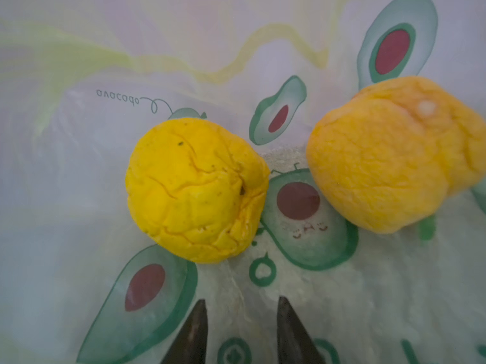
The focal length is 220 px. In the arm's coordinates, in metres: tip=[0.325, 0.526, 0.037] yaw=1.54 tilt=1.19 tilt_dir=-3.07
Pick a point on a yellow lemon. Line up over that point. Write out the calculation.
Yellow lemon: pixel (195, 190)
Going straight down, the gripper lands at: (245, 317)
Offset right in the picture ~ -0.007 m
Offset up in the picture ~ 0.035 m
Picture right, in the arm's axes = (cos(yaw), sin(yaw)) = (cos(1.54), sin(1.54)) = (0.031, 1.000)
Picture up, in the arm's axes = (-sin(yaw), cos(yaw)) = (-1.000, 0.031)
Move = offset right * picture right + offset up * picture up = -0.007 * (0.031, 1.000) + 0.035 * (-1.000, 0.031) = (-0.035, -0.006) m
Target = tip + move = (0.325, 0.526) + (-0.035, -0.006) = (0.290, 0.520) m
Distance to move = sqrt((-0.035)**2 + (-0.006)**2) = 0.036 m
Lined up before moving (within 0.02 m)? 0.036 >= 0.02, so no
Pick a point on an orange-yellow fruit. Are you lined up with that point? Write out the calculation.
Orange-yellow fruit: pixel (397, 153)
Going straight down, the gripper lands at: (245, 317)
Offset right in the picture ~ 0.071 m
Offset up in the picture ~ 0.038 m
Picture right, in the arm's axes = (cos(yaw), sin(yaw)) = (cos(1.54), sin(1.54)) = (0.031, 1.000)
Picture up, in the arm's axes = (-sin(yaw), cos(yaw)) = (-1.000, 0.031)
Move = offset right * picture right + offset up * picture up = 0.071 * (0.031, 1.000) + 0.038 * (-1.000, 0.031) = (-0.036, 0.072) m
Target = tip + move = (0.325, 0.526) + (-0.036, 0.072) = (0.289, 0.598) m
Distance to move = sqrt((-0.036)**2 + 0.072**2) = 0.080 m
Lined up (within 0.02 m)? 0.080 >= 0.02, so no
